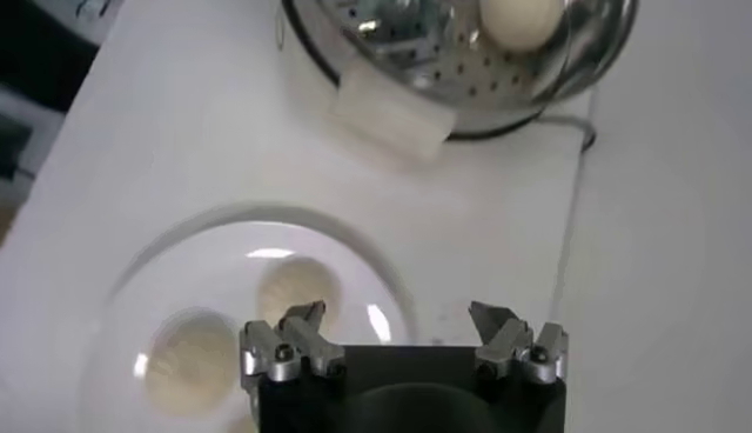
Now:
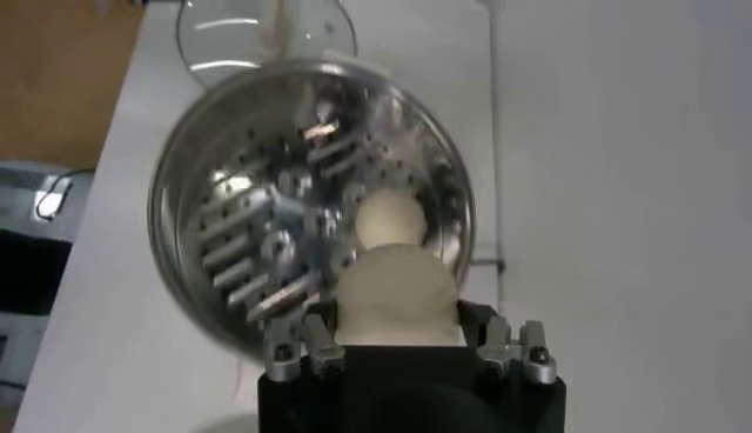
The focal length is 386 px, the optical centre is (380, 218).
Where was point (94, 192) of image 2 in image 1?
out of view
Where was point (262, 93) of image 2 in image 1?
out of view
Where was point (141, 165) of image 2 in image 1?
out of view
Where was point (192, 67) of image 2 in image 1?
out of view
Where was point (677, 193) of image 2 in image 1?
out of view
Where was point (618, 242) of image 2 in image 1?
out of view
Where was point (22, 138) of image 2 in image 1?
out of view
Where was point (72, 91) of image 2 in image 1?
out of view
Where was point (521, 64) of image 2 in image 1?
out of view
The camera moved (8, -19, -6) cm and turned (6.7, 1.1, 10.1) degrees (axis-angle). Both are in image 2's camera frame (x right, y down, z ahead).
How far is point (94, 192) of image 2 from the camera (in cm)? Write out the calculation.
Same point in image 1: out of view, so can't triangulate
Estimated depth: about 51.3 cm
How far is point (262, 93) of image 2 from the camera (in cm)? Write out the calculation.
Same point in image 1: out of view, so can't triangulate
Estimated depth: about 39.6 cm
